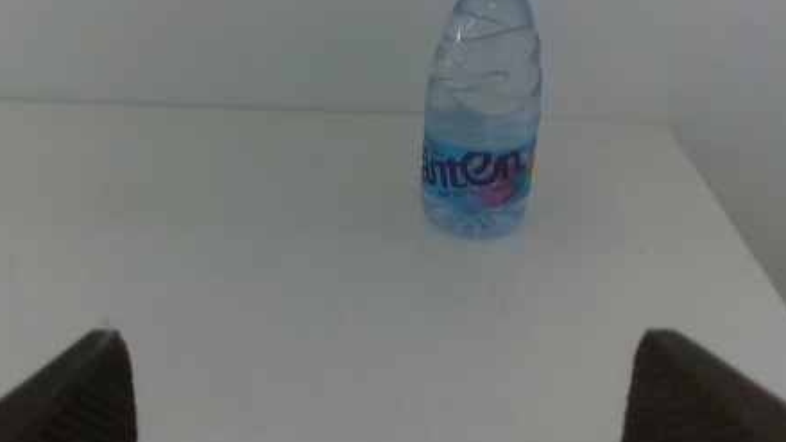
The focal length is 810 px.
> Should the TCP slide left or right to align with the bottle?
right
> Would a 150 mm advance of the TCP along its approach vector fall short of the bottle?
yes
